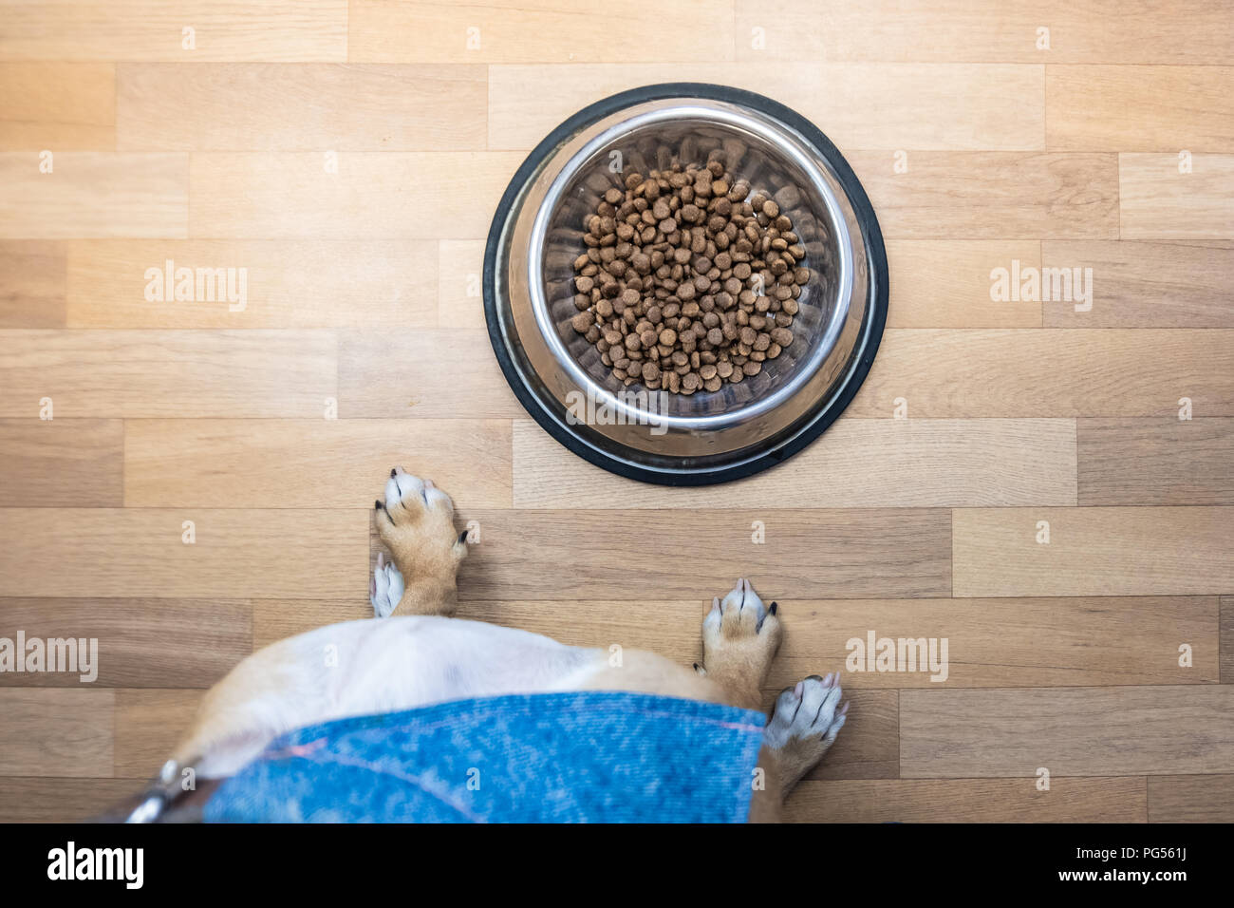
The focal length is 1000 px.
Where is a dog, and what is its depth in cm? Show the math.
Pixel: (484, 665)
Edges: (237, 665), (834, 674)
Span in pixels = √((834 - 237)² + (674 - 665)²) = 597 px
Real span ≈ 32.6 cm
Depth = focal length × real span / span in pixels = 1000 × 32.6 / 597 = 54.6 cm
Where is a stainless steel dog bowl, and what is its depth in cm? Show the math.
Pixel: (699, 416)
Edges: (484, 264), (884, 309)
Span in pixels = √((884 - 484)² + (309 - 264)²) = 403 px
Real span ≈ 25.8 cm
Depth = focal length × real span / span in pixels = 1000 × 25.8 / 403 = 64.0 cm
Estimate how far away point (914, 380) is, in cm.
67.0
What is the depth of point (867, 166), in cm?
66.9
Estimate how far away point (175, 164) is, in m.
0.670
